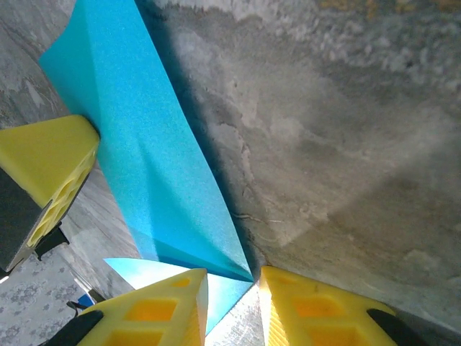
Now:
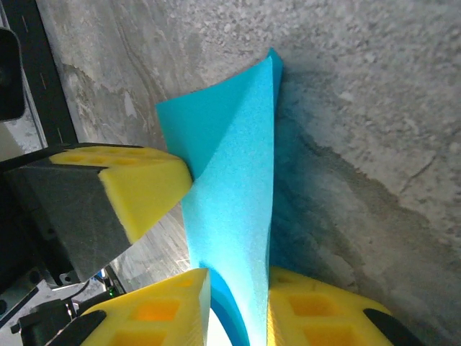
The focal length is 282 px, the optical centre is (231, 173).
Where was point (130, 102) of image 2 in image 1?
[33, 90]
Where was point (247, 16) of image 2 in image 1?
out of view
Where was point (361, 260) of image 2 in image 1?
[235, 111]
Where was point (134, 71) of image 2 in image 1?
[21, 51]
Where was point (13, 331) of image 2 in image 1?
out of view
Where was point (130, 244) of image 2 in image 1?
[41, 210]
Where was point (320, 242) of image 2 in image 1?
[203, 120]
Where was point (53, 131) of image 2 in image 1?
out of view
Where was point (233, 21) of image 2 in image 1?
out of view
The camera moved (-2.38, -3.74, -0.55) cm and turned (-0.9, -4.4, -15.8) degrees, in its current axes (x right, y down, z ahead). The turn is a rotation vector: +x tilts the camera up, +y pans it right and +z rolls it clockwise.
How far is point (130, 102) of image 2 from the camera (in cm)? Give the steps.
Same point in image 1: (33, 90)
Lens distortion: small
With the camera's turn undone = (33, 90) rotated by (0.9, 4.4, 15.8) degrees = (91, 43)
Disparity in y = 43 - 102 = -59 px
Pixels from centre = 43 - 173 = -130 px
Depth = (focal length * move down - pixels from centre * move ahead) / disparity = (282 * (-3.74) - (-130) * (-0.55)) / (-59) = (-1054.68 - 71.5) / (-59) = -1126.18 / (-59) = 19.1 cm
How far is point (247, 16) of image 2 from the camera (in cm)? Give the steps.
Same point in image 1: out of view, so can't triangulate
Depth: about 8.3 cm
